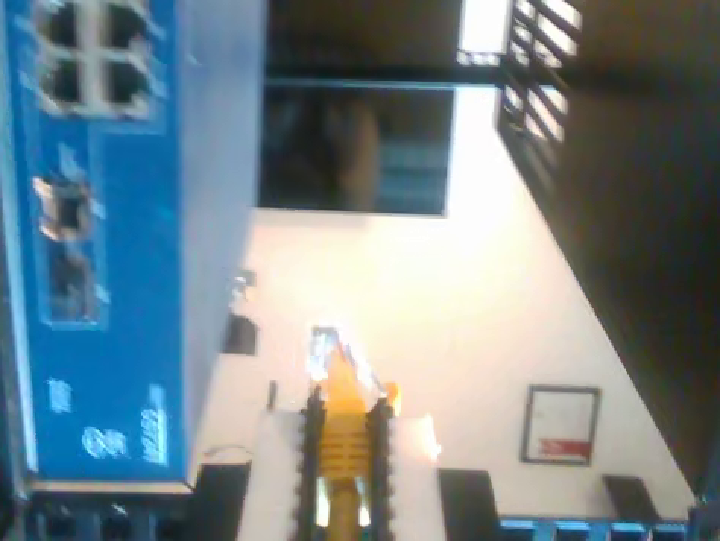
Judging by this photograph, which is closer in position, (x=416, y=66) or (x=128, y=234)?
(x=128, y=234)

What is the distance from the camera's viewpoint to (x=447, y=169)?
2.901m

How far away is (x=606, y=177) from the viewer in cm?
38.7

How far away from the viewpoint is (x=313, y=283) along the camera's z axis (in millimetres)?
3028

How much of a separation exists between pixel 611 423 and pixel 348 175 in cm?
132.5

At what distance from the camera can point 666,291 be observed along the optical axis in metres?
0.315

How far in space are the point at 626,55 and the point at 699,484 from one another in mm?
169

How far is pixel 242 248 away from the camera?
0.414 metres

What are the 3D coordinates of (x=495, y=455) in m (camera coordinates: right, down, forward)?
(0.485, 0.658, 3.348)

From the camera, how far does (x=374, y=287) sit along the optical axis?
9.988 ft

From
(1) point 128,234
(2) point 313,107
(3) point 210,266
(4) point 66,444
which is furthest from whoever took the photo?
(2) point 313,107

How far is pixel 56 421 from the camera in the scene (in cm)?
26.7

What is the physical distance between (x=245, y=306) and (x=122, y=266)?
2.822 metres

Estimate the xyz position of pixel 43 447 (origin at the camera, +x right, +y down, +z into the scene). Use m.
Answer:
(-0.091, 0.051, 0.271)

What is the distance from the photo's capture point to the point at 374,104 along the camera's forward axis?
9.220 ft

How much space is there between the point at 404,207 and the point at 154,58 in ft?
8.936

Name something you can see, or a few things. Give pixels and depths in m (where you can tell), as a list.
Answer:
- blue switch [116, 174]: 0.238 m
- yellow cable [341, 455]

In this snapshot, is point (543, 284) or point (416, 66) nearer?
point (416, 66)
